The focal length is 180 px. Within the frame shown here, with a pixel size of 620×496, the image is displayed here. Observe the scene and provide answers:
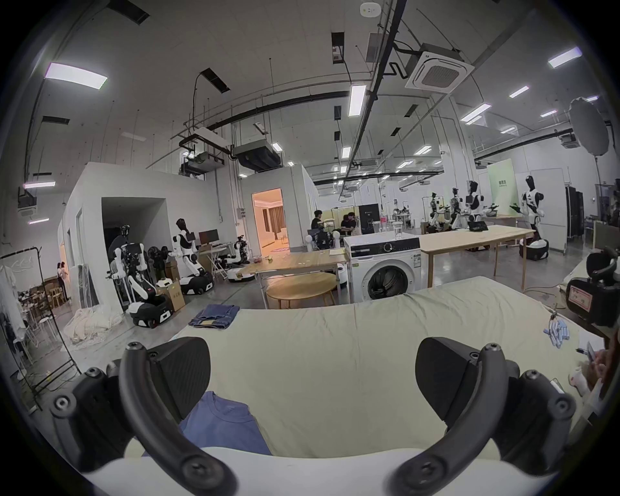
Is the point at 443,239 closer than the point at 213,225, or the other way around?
the point at 443,239

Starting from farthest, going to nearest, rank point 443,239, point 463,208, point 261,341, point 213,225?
point 213,225 > point 463,208 > point 443,239 > point 261,341

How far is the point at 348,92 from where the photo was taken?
279.1 centimetres

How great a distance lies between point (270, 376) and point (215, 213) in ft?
20.641

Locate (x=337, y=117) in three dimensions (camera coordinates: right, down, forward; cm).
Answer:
(110.8, -528.2, 612.6)

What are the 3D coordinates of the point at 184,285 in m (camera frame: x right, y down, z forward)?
(-2.469, 0.723, 3.029)

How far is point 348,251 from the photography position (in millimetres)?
1437

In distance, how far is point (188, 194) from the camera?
4.583 m

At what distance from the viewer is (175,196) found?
408.4 centimetres

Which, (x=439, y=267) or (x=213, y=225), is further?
(x=213, y=225)

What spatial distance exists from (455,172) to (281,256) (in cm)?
644.0

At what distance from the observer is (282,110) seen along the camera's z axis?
5329 mm

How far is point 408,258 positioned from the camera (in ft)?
4.309

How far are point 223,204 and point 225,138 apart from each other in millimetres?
2264

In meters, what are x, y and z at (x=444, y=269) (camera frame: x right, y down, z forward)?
(2.399, 0.375, 2.718)

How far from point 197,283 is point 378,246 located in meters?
3.280

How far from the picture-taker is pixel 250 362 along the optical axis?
0.602 metres

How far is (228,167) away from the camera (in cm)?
550.4

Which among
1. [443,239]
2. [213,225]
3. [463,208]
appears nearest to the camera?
[443,239]

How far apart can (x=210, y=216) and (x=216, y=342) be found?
5763mm

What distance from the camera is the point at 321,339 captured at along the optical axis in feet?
2.384

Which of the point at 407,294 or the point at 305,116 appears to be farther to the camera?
the point at 305,116

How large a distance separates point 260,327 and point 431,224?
257.27 inches
